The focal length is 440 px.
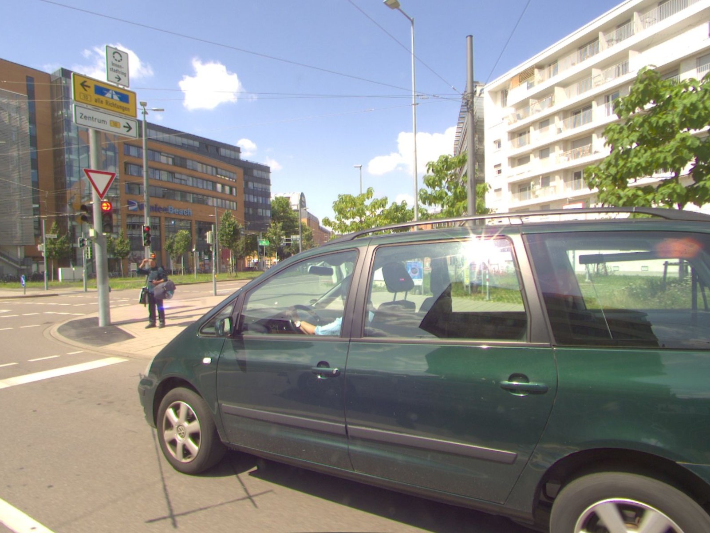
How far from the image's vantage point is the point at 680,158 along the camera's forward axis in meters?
10.2

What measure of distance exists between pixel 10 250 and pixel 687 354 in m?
71.1

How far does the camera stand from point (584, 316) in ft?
6.54

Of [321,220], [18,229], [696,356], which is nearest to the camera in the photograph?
[696,356]

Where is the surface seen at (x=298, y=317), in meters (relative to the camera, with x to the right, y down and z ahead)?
(-0.40, 0.35, 3.08)

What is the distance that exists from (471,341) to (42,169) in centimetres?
7652

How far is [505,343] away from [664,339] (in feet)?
3.46

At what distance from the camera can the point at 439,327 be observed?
326 cm

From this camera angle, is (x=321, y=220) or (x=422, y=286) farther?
(x=321, y=220)

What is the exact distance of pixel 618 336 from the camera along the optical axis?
10.1ft

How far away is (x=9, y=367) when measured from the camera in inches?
263

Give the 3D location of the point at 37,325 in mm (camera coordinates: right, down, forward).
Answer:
(-8865, 1594, 11814)

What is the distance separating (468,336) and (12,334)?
11.4 metres

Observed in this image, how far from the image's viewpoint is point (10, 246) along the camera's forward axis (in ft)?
183

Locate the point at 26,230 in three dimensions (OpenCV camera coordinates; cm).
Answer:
(-4306, -457, 5561)

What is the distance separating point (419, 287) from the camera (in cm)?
269

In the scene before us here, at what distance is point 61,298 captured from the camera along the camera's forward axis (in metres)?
20.4

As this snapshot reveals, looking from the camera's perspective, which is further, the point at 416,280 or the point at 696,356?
the point at 696,356

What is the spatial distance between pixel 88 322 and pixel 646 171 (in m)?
14.9

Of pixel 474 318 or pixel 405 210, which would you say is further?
pixel 405 210

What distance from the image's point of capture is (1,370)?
649cm

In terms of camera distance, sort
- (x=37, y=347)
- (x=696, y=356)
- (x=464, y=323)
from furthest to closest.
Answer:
(x=37, y=347) → (x=464, y=323) → (x=696, y=356)

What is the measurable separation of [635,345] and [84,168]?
12.2m
